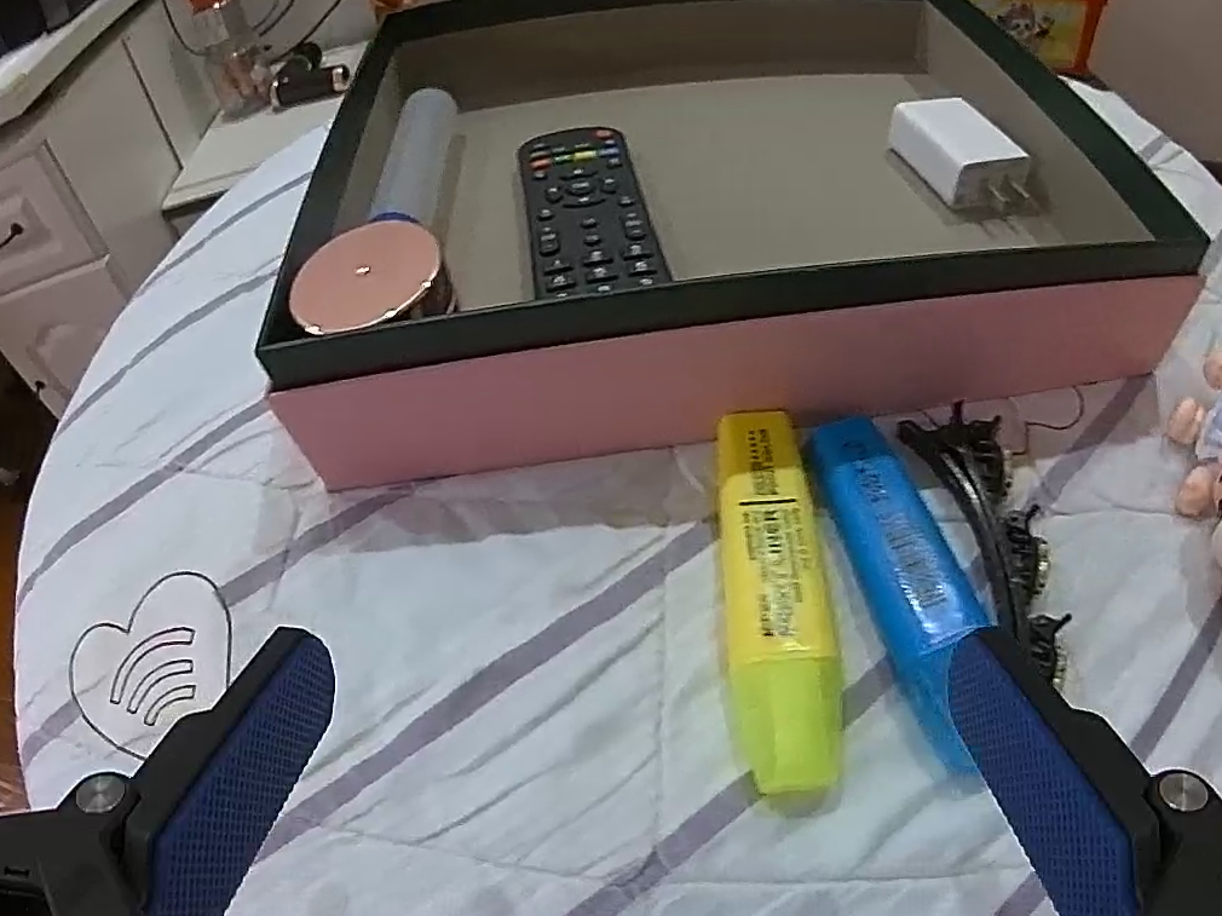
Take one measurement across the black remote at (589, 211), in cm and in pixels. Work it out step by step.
Actual size ≈ 4.1 cm
Edge pixels: (527, 218), (645, 205)
Apparent size = sqrt((645 - 527)^2 + (218 - 205)^2) = 119 px
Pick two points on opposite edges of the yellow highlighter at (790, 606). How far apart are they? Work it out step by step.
Actual size ≈ 2.7 cm
Edge pixels: (720, 612), (832, 604)
Apparent size = sqrt((832 - 720)^2 + (612 - 604)^2) = 112 px
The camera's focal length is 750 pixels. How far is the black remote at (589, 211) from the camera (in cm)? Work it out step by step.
Depth = focal length * actual size / apparent size = 750 * 4.1 / 119 = 25.8 cm
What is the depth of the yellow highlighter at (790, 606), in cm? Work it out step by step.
Depth = focal length * actual size / apparent size = 750 * 2.7 / 112 = 18.1 cm
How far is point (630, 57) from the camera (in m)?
0.336
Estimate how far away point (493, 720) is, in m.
0.165
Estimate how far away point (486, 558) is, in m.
0.192
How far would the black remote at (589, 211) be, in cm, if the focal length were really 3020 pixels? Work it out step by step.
Depth = focal length * actual size / apparent size = 3020 * 4.1 / 119 = 104.1 cm
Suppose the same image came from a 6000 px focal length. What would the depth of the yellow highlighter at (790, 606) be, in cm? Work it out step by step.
Depth = focal length * actual size / apparent size = 6000 * 2.7 / 112 = 144.6 cm
